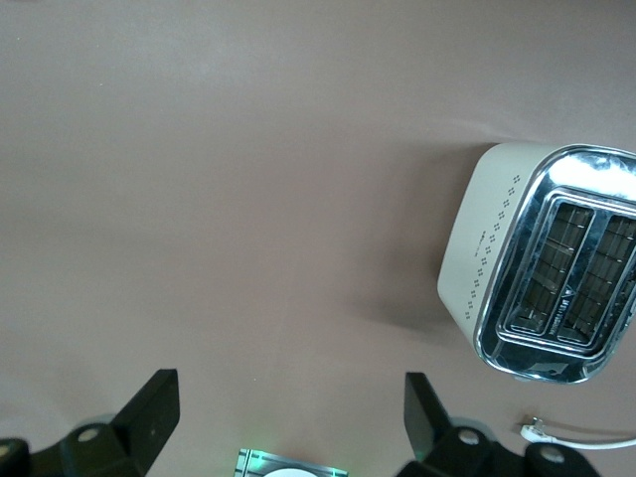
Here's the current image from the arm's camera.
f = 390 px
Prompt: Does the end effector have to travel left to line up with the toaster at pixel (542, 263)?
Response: No.

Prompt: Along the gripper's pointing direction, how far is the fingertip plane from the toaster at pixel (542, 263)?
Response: 24.2 centimeters.

